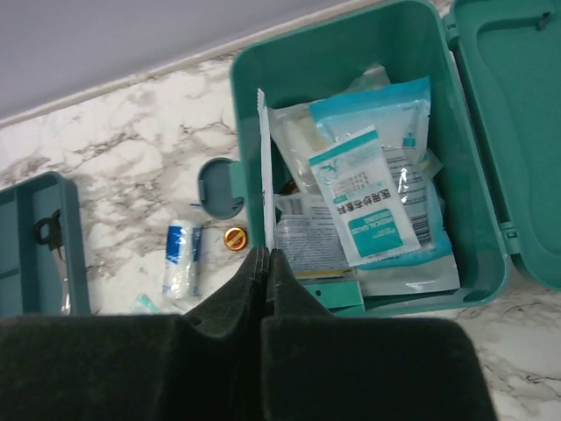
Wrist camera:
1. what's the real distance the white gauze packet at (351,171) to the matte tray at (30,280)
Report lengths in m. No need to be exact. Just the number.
0.42
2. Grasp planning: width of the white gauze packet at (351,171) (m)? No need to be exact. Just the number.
0.05
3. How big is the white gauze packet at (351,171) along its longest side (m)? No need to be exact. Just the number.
0.10
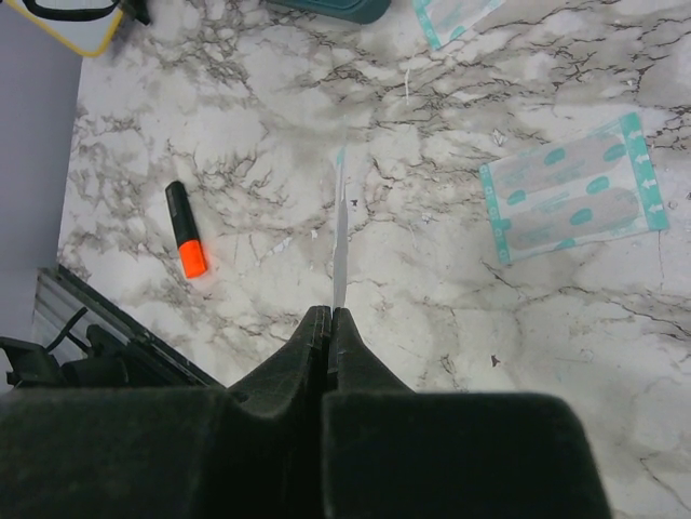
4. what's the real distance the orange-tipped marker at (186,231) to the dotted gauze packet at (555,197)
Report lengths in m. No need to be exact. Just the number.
0.34
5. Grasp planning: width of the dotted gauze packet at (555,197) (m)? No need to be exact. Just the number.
0.06
